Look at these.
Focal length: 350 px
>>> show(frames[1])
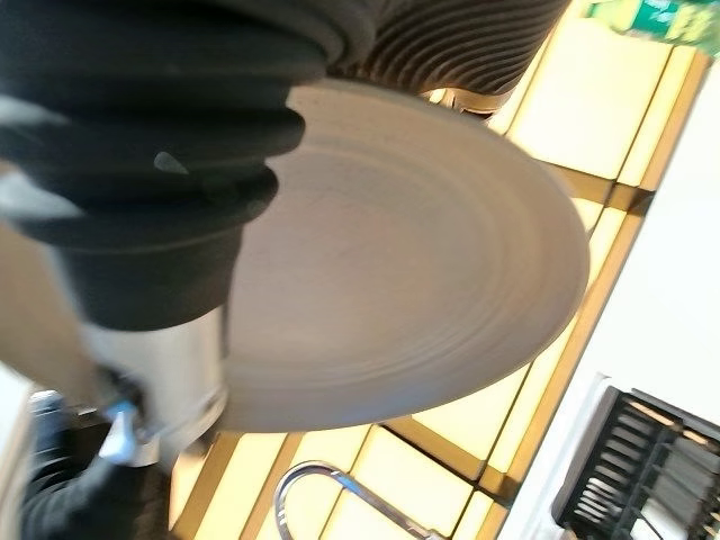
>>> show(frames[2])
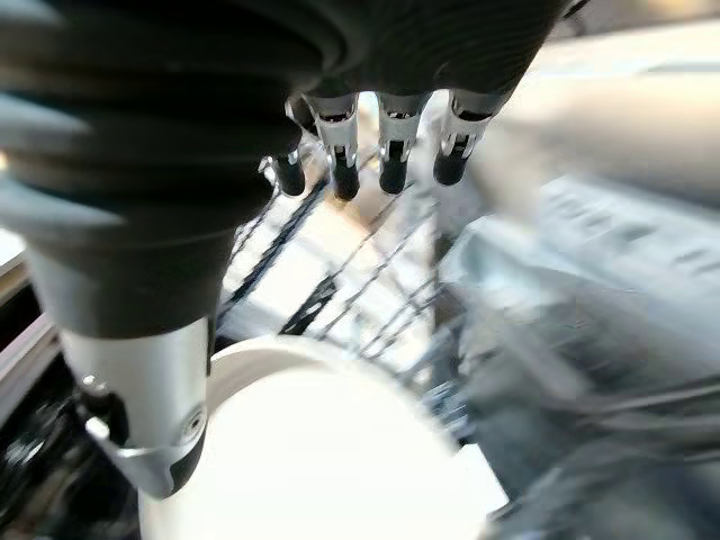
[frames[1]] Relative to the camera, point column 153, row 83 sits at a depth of fifty-eight millimetres.
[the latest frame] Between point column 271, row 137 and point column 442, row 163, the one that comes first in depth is point column 271, row 137.
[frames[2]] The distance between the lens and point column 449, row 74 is eighty-one millimetres.
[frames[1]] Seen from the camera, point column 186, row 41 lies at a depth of fifty-six millimetres.
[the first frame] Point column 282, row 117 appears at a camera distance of eighty-two millimetres.
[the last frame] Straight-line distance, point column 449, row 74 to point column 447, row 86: five millimetres.
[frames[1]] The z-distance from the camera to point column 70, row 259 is one hundred three millimetres.
